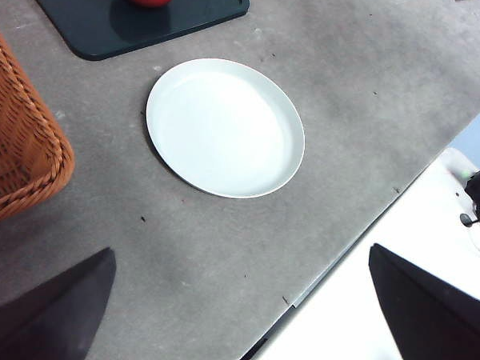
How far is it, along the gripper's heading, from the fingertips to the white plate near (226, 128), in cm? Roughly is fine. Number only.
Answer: 31
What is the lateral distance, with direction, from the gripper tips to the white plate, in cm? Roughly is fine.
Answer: 2 left
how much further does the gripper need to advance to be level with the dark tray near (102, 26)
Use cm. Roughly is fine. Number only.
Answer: 36
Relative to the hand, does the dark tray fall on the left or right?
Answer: left
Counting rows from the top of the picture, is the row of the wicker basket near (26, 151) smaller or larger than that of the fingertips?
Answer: smaller
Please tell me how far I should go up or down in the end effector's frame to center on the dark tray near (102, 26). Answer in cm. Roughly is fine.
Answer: 8 up
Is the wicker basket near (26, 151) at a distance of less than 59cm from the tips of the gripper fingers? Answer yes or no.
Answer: yes
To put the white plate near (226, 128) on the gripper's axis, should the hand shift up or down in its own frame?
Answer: down
